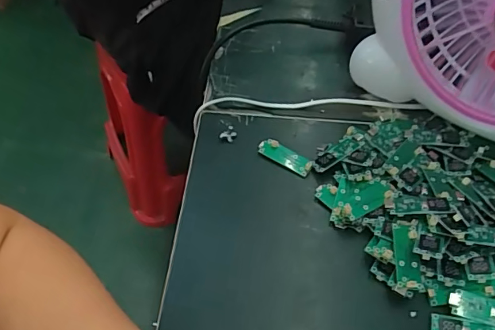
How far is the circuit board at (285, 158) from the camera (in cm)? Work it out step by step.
Endpoints: (260, 143), (310, 170)
Physical size ≈ 5.0 cm
Size in the image = √((310 - 260)² + (170 - 143)²) = 57 px
Focal length ≈ 440 px
Depth = focal length × physical size / size in the image = 440 × 5.0 / 57 = 38.6 cm
